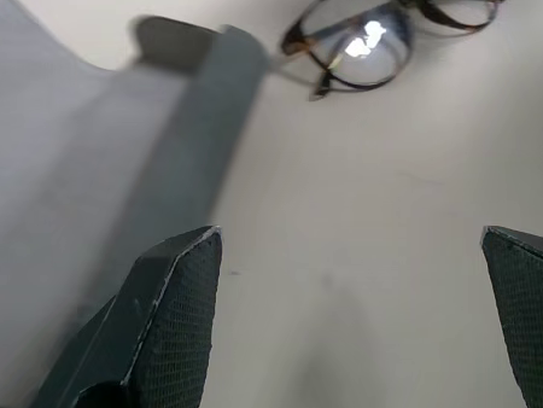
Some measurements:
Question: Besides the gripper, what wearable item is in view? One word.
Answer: Glasses

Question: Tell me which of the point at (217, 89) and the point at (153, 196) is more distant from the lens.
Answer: point at (217, 89)

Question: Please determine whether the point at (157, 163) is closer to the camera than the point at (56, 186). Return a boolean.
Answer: true

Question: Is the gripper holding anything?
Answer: No, nothing is held.

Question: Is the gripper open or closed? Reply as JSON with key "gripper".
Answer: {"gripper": "open"}

